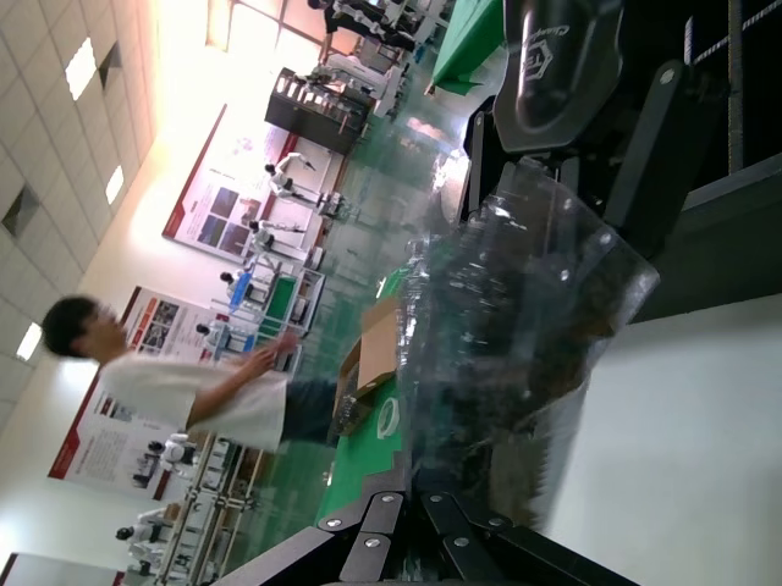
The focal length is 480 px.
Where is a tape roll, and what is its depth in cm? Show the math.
Location: (389, 412)
Edges: (388, 398), (388, 436)
Size in the image = 436 - 398 = 38 px
Real size: about 8.8 cm
Distance from the camera = focal length * real size / size in the image = 480 * 8.8 / 38 = 111.2 cm
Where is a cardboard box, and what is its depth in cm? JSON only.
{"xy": [373, 353], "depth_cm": 124.6}
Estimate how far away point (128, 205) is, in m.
7.313
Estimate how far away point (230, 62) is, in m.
8.328
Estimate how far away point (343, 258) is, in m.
6.451
